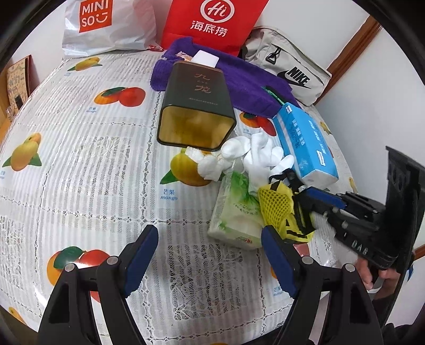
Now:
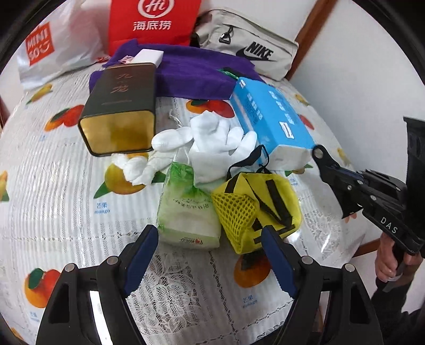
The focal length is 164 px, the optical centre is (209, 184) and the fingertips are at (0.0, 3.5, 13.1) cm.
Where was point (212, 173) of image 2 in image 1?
[261, 184]
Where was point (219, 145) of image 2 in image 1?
[266, 160]
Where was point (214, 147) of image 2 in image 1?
[263, 162]
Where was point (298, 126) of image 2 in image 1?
[328, 156]
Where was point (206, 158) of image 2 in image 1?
[260, 172]
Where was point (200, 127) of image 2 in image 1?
[258, 144]
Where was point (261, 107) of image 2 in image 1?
[303, 135]
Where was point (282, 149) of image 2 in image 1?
[316, 173]
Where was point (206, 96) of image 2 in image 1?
[256, 112]
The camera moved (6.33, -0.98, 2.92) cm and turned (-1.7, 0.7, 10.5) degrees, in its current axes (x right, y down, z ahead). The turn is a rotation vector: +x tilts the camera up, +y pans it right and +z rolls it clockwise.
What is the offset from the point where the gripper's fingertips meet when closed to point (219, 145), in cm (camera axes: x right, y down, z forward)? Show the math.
In image 1: (266, 160)
Lens distortion: too large to triangulate
Estimated depth ≈ 17.9 cm
Right of the camera ≈ 1.0 cm
Down from the camera ≈ -4.4 cm
From the fingertips = (right, down, depth) - fingertips = (1.0, -4.4, 17.9) - (0.0, 3.5, 13.1) = (1.0, -7.9, 4.8) cm
Between the fingers? no
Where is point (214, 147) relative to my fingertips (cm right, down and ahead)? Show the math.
In image 1: (263, 162)
Lens distortion: too large to triangulate
Estimated depth ≈ 17.3 cm
Right of the camera = (x - centre x) * depth / focal length = (214 - 209) * 17.3 / 164 = 0.5 cm
Down from the camera = (y - centre y) * depth / focal length = (147 - 184) * 17.3 / 164 = -3.9 cm
From the fingertips = (right, down, depth) - fingertips = (0.5, -3.9, 17.3) - (0.0, 3.5, 13.1) = (0.5, -7.4, 4.2) cm
Between the fingers? no
